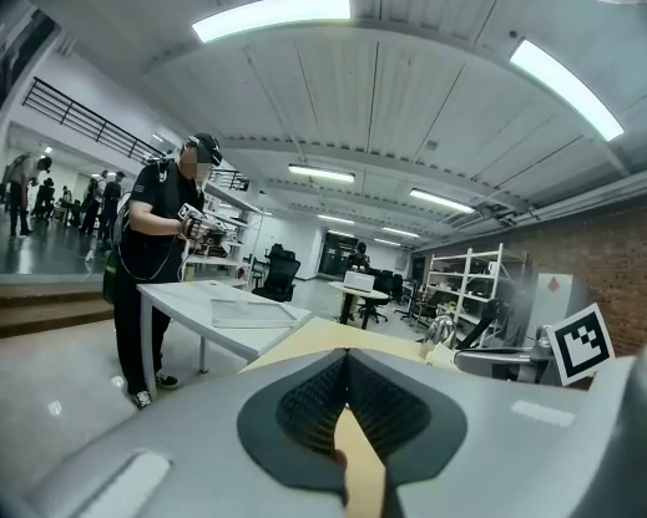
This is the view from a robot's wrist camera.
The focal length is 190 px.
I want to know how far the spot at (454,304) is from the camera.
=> 352.0 centimeters
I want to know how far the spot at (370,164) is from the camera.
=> 260.7 centimeters
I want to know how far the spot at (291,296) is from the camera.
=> 278.9 centimeters
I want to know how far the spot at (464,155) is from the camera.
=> 192.8 centimeters
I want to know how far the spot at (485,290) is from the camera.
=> 290.2 centimeters
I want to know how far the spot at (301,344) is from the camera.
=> 70.2 centimeters
